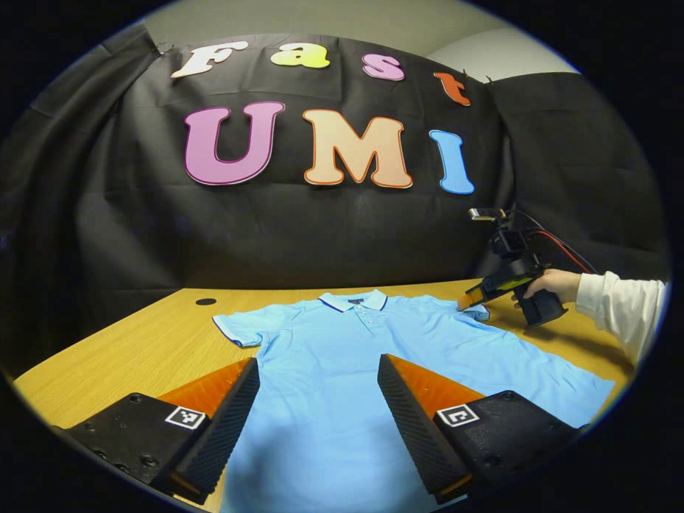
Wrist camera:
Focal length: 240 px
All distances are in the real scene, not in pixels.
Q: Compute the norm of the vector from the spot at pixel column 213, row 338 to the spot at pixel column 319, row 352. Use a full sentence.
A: The segment joining the spot at pixel column 213, row 338 and the spot at pixel column 319, row 352 has a length of 6.8 inches.
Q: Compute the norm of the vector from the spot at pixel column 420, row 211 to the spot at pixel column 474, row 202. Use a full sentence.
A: The segment joining the spot at pixel column 420, row 211 and the spot at pixel column 474, row 202 has a length of 9.2 inches.
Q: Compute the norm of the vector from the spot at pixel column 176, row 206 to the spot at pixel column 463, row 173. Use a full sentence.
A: The segment joining the spot at pixel column 176, row 206 and the spot at pixel column 463, row 173 has a length of 36.9 inches.
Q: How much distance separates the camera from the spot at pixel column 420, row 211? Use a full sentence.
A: From where the picture was taken, the spot at pixel column 420, row 211 is about 27.2 inches away.
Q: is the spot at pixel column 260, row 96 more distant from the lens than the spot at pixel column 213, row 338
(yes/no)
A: Yes
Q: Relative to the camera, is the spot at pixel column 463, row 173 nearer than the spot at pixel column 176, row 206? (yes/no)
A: No
